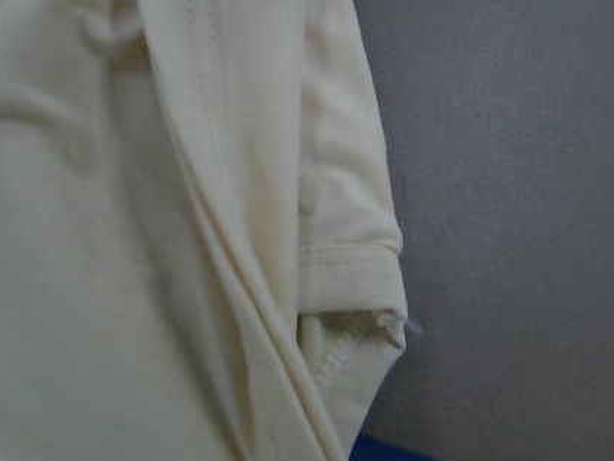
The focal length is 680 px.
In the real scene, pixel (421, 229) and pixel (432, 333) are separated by 30 millimetres, point to point.
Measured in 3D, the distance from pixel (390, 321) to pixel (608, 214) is 83 millimetres.
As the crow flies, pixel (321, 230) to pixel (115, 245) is 55 millimetres.
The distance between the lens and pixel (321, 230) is 187 millimetres.
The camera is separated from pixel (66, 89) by 182 millimetres.
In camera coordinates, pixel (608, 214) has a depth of 214 millimetres.
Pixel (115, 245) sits 177 millimetres from the camera.
